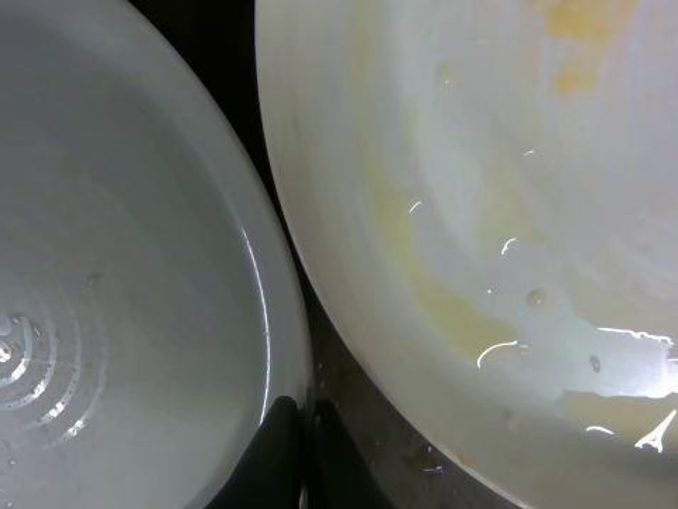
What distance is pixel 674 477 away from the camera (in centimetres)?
10.6

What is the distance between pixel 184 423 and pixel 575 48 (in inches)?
4.65

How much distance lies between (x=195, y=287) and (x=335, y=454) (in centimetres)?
5.3

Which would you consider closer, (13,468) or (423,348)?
(423,348)

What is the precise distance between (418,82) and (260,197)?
0.039 meters

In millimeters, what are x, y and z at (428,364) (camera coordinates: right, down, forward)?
(18, 23, 97)

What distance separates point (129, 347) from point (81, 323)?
0.045 ft

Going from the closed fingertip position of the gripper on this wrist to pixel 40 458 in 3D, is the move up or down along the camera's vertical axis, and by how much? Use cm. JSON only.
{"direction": "down", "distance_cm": 2.2}

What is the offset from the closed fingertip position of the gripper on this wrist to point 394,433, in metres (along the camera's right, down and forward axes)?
(0.021, 0.008, 0.015)

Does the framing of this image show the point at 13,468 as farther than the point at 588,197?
Yes

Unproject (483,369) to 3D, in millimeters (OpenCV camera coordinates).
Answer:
(30, 24, 97)

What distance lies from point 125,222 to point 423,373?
0.074 m

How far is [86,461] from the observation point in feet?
0.391

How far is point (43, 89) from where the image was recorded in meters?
0.095

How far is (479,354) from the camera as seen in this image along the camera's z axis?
97 mm

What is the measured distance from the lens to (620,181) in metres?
0.090

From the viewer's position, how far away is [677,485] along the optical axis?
0.105 meters

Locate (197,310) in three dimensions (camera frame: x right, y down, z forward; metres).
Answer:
(-0.033, 0.013, 0.106)

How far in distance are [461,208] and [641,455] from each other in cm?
6.9

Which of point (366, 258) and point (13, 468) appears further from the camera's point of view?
point (13, 468)

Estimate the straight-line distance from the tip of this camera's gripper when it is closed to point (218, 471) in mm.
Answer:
39

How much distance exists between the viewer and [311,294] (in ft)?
0.332

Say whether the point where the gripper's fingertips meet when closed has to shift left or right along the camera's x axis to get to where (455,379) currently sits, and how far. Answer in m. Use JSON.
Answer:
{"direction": "right", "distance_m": 0.032}

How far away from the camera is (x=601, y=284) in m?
0.095

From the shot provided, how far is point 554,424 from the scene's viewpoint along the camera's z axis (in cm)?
9.8
